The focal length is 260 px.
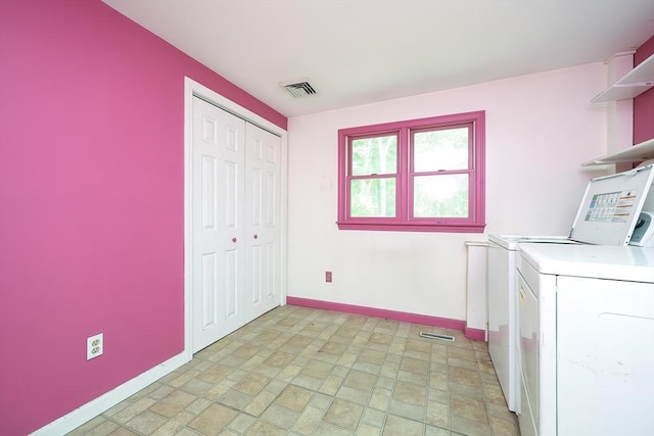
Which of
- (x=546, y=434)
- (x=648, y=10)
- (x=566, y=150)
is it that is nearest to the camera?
(x=546, y=434)

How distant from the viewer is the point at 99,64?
59.2 inches

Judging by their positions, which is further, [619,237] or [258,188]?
[258,188]

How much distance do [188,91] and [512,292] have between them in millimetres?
2608

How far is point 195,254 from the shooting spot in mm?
2115

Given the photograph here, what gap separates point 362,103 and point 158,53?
1.95 metres

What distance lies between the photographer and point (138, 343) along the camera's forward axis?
5.56 feet

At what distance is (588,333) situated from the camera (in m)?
0.81

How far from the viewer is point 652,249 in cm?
113

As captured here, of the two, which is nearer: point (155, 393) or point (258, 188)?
point (155, 393)

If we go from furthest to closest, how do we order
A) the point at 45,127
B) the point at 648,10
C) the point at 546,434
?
the point at 648,10 → the point at 45,127 → the point at 546,434

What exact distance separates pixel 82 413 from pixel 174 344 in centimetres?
57

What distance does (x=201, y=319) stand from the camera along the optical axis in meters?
2.17

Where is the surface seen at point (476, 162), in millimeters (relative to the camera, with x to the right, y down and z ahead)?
(1454, -536, 2484)

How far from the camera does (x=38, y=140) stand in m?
1.27

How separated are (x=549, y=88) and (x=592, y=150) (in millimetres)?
645

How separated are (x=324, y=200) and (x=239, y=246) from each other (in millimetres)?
1141

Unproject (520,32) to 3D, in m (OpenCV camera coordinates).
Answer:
(1.33, -1.28, 1.76)

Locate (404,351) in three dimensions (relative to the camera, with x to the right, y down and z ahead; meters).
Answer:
(0.65, 1.13, 2.15)

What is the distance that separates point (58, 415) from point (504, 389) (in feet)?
8.15

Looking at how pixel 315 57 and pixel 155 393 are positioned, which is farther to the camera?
pixel 315 57

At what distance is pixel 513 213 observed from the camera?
2.37 meters

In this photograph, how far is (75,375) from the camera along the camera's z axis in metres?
1.39
